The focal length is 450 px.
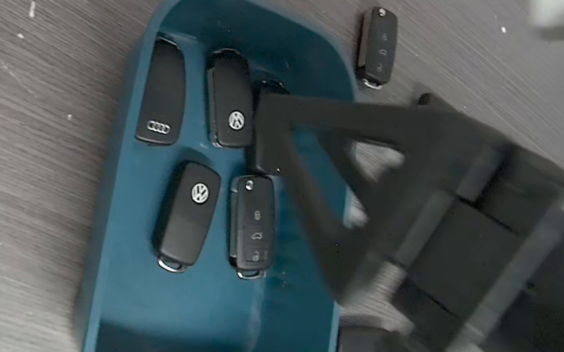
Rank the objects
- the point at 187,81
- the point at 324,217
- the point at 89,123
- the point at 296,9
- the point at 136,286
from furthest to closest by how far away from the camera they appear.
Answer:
the point at 296,9
the point at 187,81
the point at 136,286
the point at 89,123
the point at 324,217

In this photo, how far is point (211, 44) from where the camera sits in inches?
12.51

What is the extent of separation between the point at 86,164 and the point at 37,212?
41 mm

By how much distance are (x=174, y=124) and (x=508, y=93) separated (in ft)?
1.497

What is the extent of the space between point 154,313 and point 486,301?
8.33 inches

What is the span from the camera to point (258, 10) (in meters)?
0.279

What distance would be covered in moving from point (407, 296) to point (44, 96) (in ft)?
0.710

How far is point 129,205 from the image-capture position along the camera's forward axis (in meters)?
0.283

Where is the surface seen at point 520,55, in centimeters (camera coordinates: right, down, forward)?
(27.5, -14.3, 62.8)

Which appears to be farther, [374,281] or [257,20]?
[257,20]

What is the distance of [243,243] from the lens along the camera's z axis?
12.89 inches

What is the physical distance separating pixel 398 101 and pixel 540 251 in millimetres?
336

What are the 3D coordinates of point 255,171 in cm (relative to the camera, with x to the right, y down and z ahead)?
(-2.2, -0.4, 34.4)

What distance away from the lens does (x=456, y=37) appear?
53.9 cm

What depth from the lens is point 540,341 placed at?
0.513ft

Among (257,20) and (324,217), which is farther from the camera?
(257,20)

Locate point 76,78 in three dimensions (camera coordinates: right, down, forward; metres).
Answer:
(-0.131, -0.058, 0.261)

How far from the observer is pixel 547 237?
0.150 metres

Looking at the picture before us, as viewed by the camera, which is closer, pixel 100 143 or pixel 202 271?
pixel 100 143

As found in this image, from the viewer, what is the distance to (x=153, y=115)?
27.2 cm

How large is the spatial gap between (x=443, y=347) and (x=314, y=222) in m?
0.047

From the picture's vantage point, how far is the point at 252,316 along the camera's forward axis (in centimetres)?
34.8

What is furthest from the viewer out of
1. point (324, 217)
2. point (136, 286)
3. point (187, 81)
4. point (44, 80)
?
point (187, 81)
